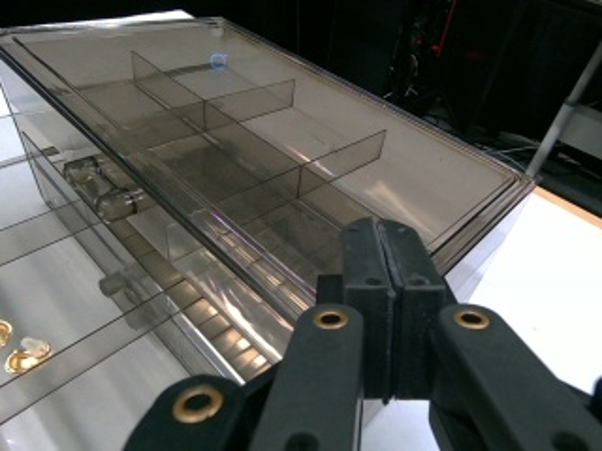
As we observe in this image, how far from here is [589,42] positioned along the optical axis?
139.3 cm

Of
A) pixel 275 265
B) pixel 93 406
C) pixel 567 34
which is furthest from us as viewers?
pixel 567 34

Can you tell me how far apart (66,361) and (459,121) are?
5.626 ft

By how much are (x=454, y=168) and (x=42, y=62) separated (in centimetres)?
19.4

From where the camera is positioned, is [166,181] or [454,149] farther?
[454,149]

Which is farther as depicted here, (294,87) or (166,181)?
(294,87)

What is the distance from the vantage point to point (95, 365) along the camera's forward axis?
0.199m

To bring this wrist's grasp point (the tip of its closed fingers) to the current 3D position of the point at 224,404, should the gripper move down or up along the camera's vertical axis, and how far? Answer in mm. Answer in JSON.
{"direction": "down", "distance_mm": 17}

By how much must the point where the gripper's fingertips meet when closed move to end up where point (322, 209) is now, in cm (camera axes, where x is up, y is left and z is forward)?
(1.4, 0.9, 8.9)

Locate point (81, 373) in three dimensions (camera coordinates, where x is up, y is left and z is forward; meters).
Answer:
(-0.067, 0.099, 0.195)

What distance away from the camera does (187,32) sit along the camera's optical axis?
0.875ft

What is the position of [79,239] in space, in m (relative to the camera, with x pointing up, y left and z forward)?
(-0.008, 0.129, 0.253)

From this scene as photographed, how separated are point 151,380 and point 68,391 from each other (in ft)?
0.110

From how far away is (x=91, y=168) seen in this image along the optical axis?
0.164 m

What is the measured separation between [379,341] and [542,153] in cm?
172.2

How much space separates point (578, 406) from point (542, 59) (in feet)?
6.107

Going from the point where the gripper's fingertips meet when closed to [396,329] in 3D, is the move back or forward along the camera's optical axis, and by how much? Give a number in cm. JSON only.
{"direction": "back", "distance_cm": 3.4}

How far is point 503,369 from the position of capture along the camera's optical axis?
5.5 cm

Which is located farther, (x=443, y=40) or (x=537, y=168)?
(x=443, y=40)

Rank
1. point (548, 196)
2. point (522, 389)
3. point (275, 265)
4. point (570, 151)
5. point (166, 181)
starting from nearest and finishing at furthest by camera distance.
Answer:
point (522, 389)
point (275, 265)
point (166, 181)
point (548, 196)
point (570, 151)

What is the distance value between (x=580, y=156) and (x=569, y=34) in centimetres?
57.0

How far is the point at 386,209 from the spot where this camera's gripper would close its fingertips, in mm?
100

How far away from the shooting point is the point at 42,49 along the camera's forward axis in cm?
21.4

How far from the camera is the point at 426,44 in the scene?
1807 mm

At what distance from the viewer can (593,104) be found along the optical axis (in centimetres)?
146.2

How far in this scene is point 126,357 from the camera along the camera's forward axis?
0.203 metres

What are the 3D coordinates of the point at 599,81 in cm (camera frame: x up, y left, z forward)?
(53.4, -110.4, 140.6)
